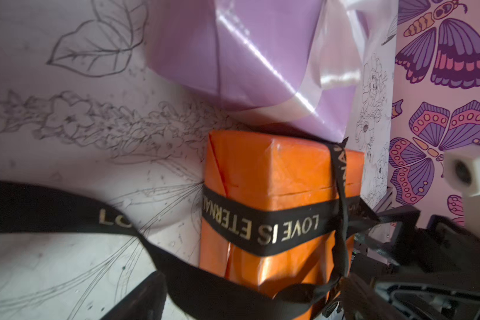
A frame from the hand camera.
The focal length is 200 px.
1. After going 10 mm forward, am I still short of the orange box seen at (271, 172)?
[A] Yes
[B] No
A
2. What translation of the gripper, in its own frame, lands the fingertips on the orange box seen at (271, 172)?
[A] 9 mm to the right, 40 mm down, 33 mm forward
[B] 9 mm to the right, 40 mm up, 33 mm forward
B
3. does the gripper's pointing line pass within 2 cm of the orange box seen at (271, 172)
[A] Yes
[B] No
B
